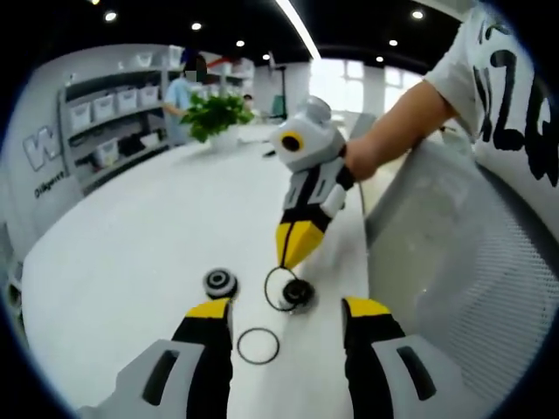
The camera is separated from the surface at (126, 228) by 33 cm.
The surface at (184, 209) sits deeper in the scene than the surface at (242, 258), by 13 cm.
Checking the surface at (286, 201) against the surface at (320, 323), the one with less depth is the surface at (320, 323).
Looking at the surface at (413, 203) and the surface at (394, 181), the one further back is the surface at (394, 181).
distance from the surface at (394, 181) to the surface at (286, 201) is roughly 21 cm
